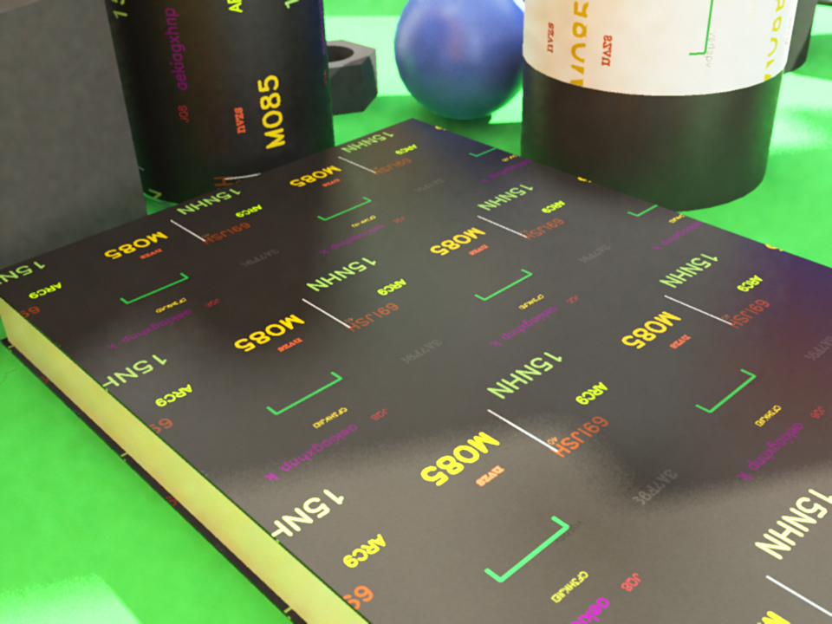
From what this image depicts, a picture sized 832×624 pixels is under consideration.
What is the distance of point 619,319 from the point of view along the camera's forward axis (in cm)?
22.0

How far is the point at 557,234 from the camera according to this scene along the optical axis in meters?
0.257

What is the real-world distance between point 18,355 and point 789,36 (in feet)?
0.827

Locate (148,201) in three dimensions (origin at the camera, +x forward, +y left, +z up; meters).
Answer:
(0.332, 0.094, 0.039)

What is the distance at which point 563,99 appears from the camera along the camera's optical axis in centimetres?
30.7

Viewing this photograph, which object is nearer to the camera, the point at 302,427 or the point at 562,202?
the point at 302,427

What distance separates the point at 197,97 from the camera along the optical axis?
0.295 meters

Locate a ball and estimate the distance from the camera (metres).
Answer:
(461,55), 0.351 metres

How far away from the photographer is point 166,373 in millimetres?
208

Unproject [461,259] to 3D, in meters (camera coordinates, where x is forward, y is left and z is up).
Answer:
(0.247, -0.012, 0.014)

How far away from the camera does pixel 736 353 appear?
0.208 m

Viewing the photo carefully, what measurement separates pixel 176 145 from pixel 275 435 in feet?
0.488

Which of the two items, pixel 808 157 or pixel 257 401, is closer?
pixel 257 401

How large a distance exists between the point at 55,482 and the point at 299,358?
61 mm

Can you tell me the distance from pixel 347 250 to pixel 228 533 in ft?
0.299

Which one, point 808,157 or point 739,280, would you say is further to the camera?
point 808,157

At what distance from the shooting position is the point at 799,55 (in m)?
0.425

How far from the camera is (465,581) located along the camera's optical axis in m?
0.155
